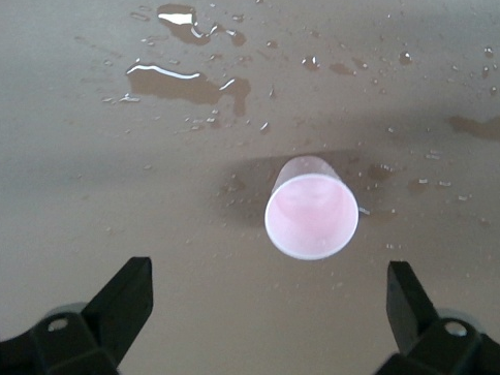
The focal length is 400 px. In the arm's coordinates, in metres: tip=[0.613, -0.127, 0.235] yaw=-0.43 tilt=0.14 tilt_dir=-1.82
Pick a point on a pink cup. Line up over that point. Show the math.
Pink cup: pixel (316, 227)
Going straight down, the gripper lands at: (279, 140)
Error right in the image: about 0.033 m
Error up in the image: about -0.073 m
Image right, in the arm's axes = (cos(yaw), sin(yaw)) = (cos(-0.43), sin(-0.43)) = (0.909, -0.417)
Image up, in the arm's axes = (-sin(yaw), cos(yaw)) = (0.417, 0.909)
Move = error right * image right + error up * image up = 0.033 * (0.909, -0.417) + (-0.073) * (0.417, 0.909) = (0.000, -0.080) m
Target = tip + move = (0.613, -0.127) + (0.000, -0.080) = (0.613, -0.207) m
Length of the move = sqrt(0.000^2 + (-0.080)^2) = 0.080 m
Lined up already (within 0.02 m)? 0.080 >= 0.02, so no
